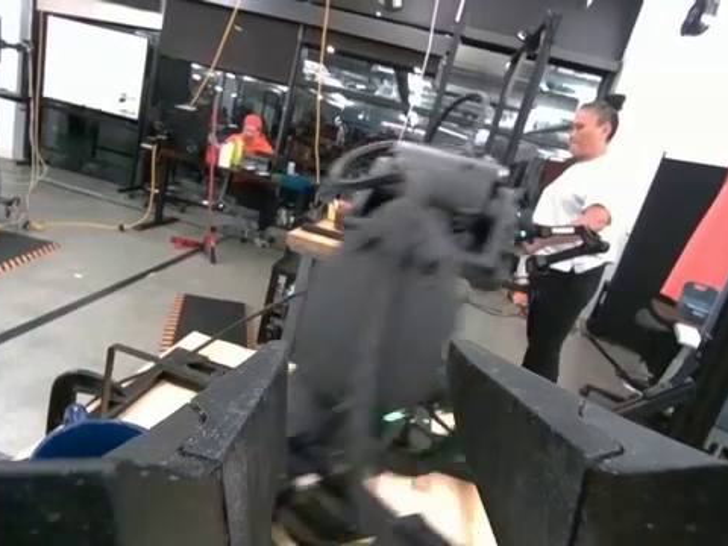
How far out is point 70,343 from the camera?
8.048 feet

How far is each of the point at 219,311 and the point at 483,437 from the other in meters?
3.429

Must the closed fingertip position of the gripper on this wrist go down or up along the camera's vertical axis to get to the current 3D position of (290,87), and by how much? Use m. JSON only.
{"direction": "up", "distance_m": 1.803}

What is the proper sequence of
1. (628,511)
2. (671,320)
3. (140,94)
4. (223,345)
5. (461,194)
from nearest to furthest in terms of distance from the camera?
(628,511) < (461,194) < (223,345) < (671,320) < (140,94)

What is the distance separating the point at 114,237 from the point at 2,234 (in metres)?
0.877

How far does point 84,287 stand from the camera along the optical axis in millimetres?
3127

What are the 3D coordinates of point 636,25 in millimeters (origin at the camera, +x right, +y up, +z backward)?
(2429, 2225, -4592)

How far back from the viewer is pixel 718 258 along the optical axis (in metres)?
3.560

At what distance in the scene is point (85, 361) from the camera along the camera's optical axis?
92.01 inches

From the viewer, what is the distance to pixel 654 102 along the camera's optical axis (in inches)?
172.73

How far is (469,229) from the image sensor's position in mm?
272

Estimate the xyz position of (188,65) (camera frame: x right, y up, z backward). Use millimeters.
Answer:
(-1699, 2005, -4624)

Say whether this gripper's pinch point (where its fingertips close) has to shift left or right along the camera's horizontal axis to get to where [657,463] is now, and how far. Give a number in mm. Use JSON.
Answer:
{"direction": "right", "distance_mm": 33}

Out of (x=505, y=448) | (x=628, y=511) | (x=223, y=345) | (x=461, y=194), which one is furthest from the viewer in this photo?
(x=223, y=345)

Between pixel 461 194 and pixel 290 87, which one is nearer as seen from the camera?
pixel 461 194

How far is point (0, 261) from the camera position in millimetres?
3153

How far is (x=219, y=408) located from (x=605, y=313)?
15.728 feet

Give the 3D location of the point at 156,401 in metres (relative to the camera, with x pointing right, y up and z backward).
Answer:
(-0.307, -0.190, -0.702)

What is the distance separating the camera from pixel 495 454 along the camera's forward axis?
85 mm

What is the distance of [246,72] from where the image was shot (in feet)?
15.281

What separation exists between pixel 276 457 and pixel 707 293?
4.070m

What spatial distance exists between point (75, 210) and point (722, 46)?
228.73 inches

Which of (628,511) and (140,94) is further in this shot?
(140,94)

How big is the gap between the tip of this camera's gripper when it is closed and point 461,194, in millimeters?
178

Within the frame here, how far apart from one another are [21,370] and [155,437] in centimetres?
259.7

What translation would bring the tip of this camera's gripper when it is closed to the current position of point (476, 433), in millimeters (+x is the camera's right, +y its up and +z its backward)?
(20, -9, 18)

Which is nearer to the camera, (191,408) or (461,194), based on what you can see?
(191,408)
